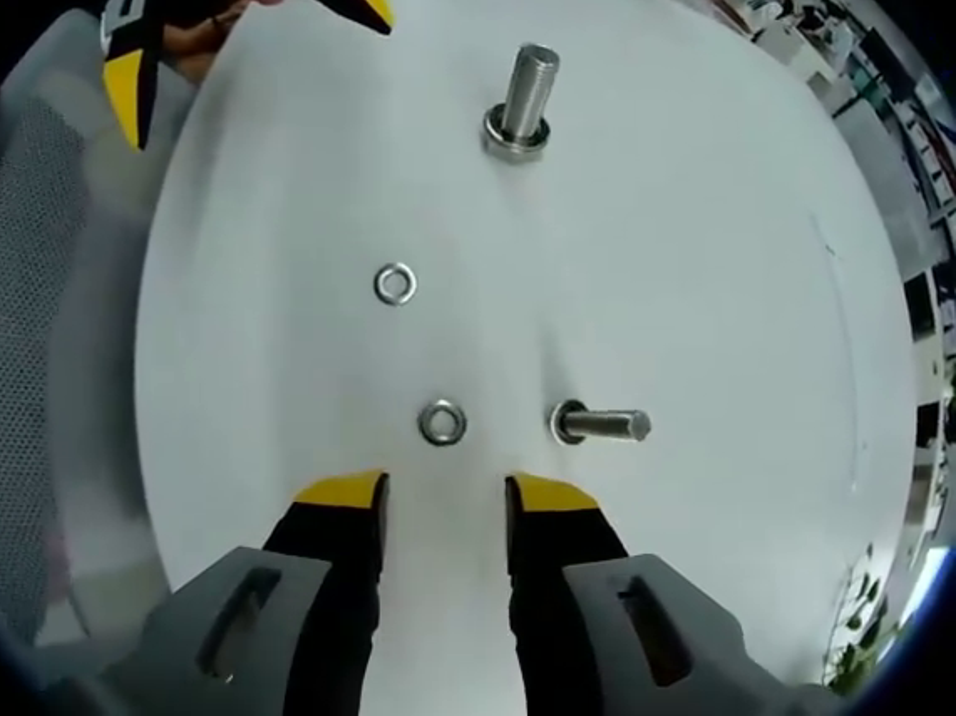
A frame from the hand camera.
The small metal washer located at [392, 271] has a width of 0.02 m.
